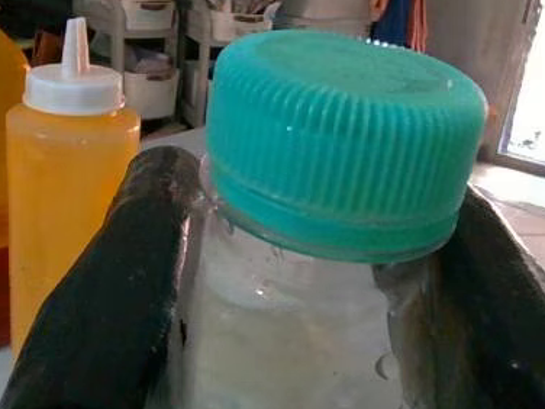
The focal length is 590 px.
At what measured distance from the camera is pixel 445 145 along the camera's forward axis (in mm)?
61

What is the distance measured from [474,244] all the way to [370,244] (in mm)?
18

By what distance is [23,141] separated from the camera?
22.0cm

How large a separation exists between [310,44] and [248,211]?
2.4 cm

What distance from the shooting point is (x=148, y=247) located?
6.7 cm

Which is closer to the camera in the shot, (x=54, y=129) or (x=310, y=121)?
(x=310, y=121)

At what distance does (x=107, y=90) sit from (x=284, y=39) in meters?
0.163

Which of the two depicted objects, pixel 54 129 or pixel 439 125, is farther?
pixel 54 129

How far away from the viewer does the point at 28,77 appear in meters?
0.221

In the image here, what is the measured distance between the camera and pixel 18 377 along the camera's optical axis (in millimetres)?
62

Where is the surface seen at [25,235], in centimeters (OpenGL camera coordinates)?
(-10.1, -1.3, -23.6)

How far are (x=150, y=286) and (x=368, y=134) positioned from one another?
27 millimetres

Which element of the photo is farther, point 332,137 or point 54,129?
point 54,129

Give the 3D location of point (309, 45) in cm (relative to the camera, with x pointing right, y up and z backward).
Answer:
(0.5, 2.0, -7.3)

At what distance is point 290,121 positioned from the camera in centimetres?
5.9

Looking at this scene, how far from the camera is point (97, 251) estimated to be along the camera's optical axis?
0.219 ft

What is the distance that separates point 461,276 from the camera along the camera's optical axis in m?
0.071

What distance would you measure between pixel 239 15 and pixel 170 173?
5.684 ft

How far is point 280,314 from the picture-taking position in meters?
0.072

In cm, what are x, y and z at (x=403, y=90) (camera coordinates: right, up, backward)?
(1.4, 1.2, -6.3)
